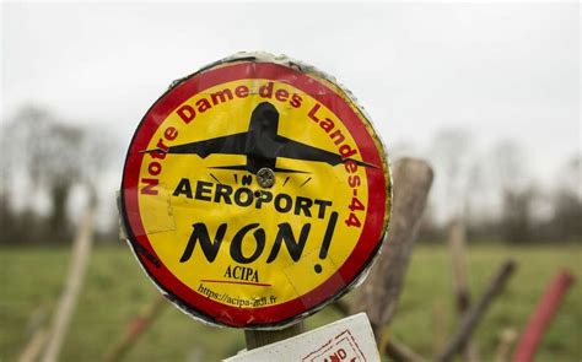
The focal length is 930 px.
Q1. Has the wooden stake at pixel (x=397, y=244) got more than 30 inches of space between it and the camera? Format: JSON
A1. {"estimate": true}

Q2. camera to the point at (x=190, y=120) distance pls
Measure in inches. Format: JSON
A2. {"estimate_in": 39.1}

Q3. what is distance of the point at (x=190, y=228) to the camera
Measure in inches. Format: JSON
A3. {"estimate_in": 38.6}

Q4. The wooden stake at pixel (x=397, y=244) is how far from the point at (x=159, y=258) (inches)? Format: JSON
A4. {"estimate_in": 17.5}

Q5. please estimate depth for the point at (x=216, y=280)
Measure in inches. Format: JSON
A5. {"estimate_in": 38.2}

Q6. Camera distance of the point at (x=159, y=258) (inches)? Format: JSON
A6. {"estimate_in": 38.4}

